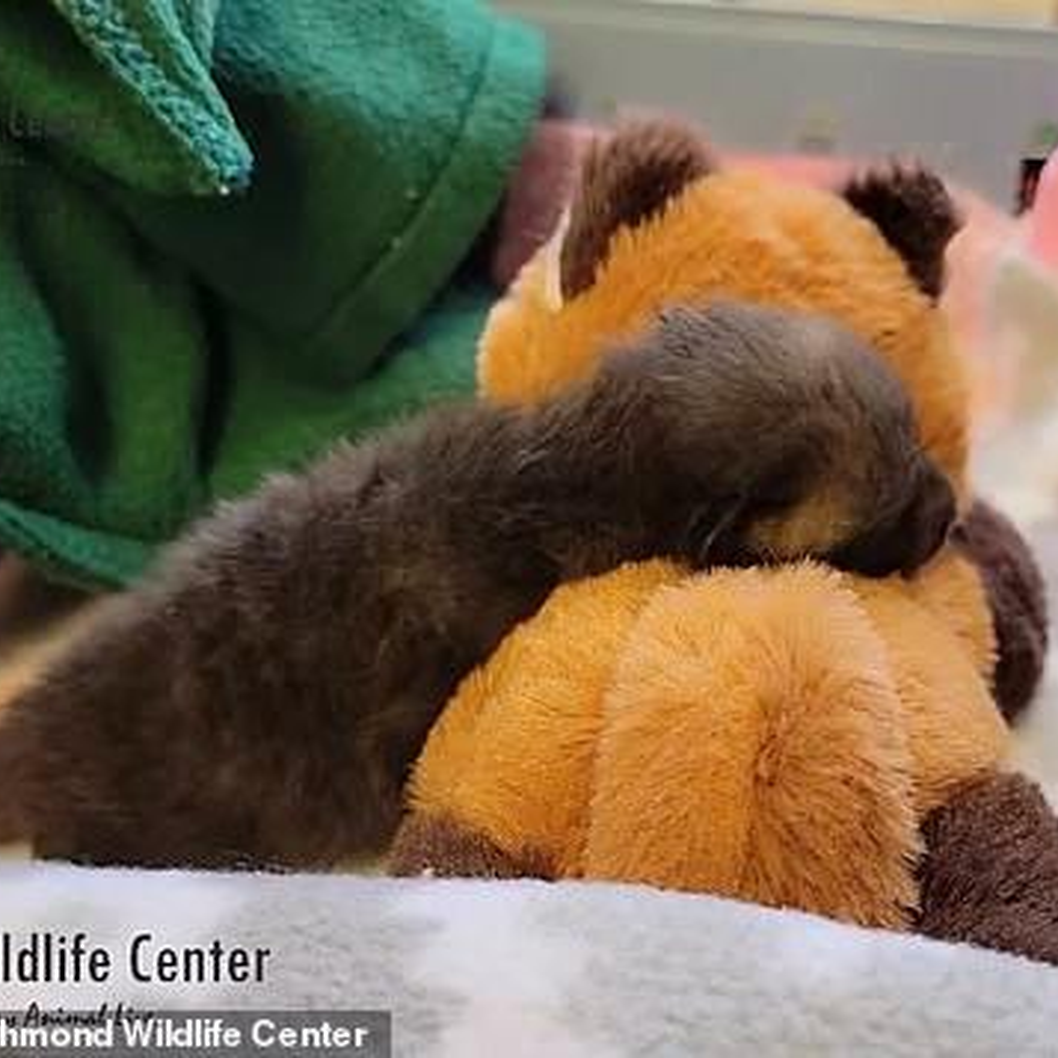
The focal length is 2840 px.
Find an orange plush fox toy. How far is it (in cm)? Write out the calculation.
Pixel: (760, 656)
Edges: (683, 128), (813, 911)
Apparent size = sqrt((813 - 683)^2 + (911 - 128)^2) = 794 px
Physical size ≈ 13.3 cm
Depth = focal length * physical size / apparent size = 2840 * 13.3 / 794 = 47.6 cm
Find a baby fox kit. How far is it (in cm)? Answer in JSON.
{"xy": [422, 597], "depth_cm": 50.6}
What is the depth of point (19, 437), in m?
0.60
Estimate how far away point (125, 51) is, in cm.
55.2
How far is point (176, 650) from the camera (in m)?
0.52
